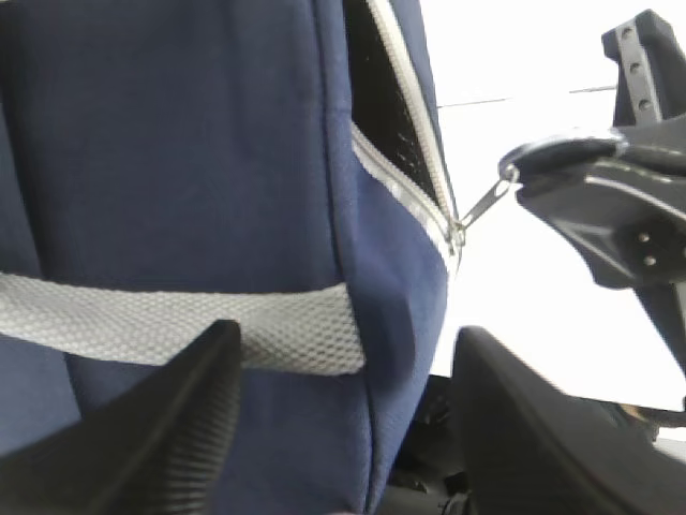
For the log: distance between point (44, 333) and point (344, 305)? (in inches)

3 inches or so.

